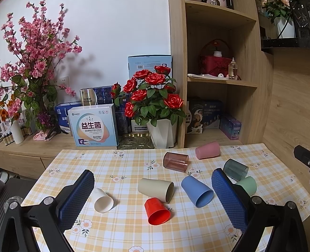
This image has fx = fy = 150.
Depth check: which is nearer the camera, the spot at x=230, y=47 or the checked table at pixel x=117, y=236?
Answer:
checked table at pixel x=117, y=236
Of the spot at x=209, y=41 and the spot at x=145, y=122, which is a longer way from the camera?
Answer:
spot at x=209, y=41
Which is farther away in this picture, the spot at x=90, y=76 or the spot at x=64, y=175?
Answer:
spot at x=90, y=76
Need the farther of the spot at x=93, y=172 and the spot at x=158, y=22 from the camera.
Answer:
spot at x=158, y=22
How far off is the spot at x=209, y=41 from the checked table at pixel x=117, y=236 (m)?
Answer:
1.131
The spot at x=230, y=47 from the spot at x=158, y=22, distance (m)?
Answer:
0.531
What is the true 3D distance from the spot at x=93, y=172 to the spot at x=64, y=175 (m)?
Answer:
0.142
